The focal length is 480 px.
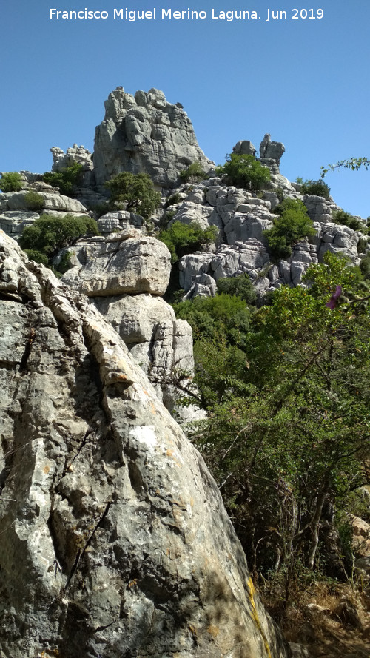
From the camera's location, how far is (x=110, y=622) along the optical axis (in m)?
2.03

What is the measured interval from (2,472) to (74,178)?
250 ft

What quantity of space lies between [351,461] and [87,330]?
317cm

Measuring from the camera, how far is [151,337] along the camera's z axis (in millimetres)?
11359

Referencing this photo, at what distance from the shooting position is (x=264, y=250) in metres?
53.4

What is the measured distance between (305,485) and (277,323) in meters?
10.2

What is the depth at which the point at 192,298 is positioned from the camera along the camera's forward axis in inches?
1860

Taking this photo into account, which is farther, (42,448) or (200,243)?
(200,243)

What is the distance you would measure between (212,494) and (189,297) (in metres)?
45.4

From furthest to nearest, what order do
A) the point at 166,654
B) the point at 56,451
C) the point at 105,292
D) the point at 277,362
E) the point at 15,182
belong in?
1. the point at 15,182
2. the point at 105,292
3. the point at 277,362
4. the point at 56,451
5. the point at 166,654

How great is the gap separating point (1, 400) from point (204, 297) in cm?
4322

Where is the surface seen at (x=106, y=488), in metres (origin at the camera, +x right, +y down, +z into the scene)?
(-0.37, 0.75, 2.27)

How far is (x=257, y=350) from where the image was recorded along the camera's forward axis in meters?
12.6

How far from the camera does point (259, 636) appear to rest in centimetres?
241

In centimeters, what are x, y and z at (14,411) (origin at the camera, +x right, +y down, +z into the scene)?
(-92, 45, 262)

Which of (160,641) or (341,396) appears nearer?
(160,641)

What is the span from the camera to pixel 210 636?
212 centimetres

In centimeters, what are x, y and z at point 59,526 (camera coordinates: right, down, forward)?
(-57, 90, 220)

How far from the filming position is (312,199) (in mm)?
62250

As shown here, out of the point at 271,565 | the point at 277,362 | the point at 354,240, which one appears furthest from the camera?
the point at 354,240

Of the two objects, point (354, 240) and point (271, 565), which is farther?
point (354, 240)

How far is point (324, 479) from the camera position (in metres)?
4.66

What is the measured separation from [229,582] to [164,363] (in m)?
8.98
